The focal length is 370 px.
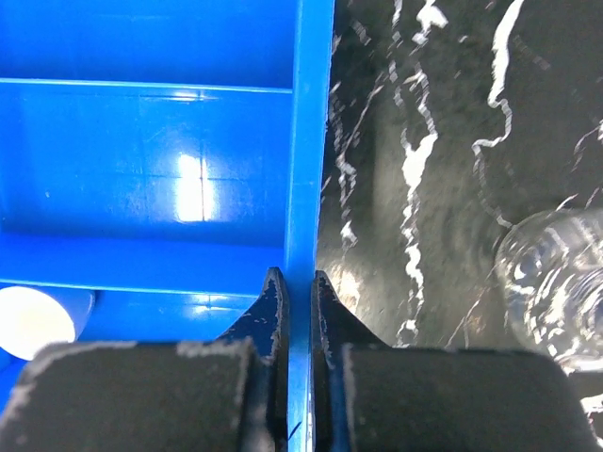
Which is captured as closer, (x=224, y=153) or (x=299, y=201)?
(x=299, y=201)

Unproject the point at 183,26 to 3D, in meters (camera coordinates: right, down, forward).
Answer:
(-0.061, -0.102, 0.184)

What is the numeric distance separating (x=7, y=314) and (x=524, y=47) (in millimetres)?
294

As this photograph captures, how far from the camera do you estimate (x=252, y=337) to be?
81mm

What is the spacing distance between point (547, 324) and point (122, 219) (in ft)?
0.772

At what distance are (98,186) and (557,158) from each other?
0.827ft

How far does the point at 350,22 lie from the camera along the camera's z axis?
0.588 feet

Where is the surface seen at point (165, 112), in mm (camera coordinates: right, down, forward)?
(-75, -63, 197)

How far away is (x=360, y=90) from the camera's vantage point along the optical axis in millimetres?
188

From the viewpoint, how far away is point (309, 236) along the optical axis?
0.123 m

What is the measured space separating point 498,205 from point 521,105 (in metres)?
0.052

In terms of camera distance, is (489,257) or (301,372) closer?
(301,372)

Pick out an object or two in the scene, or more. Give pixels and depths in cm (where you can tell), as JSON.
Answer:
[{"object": "small round lid", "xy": [33, 320], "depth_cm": 19.2}, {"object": "small clear beaker", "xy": [556, 282]}]

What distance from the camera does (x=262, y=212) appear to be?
0.209 metres

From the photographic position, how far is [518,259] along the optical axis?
0.590 feet

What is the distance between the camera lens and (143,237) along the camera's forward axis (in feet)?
0.710

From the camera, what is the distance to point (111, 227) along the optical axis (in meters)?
0.216

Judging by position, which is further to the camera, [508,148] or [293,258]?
[508,148]
